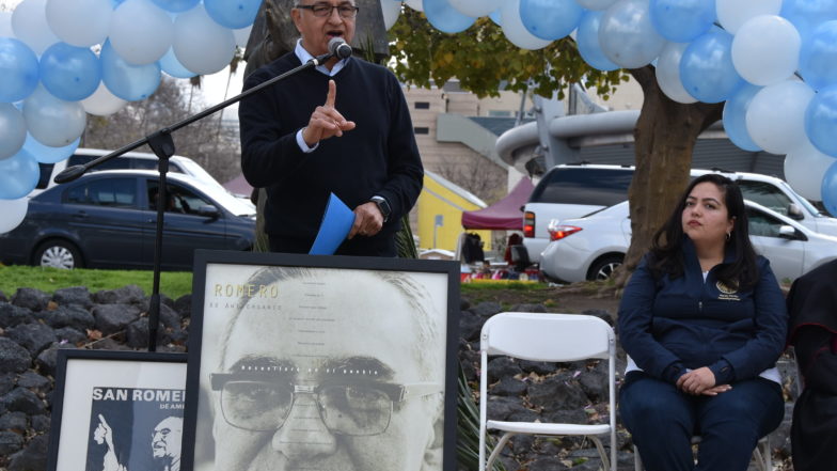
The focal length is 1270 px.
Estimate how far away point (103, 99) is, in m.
6.164
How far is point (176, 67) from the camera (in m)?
6.082
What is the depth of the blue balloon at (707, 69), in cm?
542.2
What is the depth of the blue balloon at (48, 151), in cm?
602.7
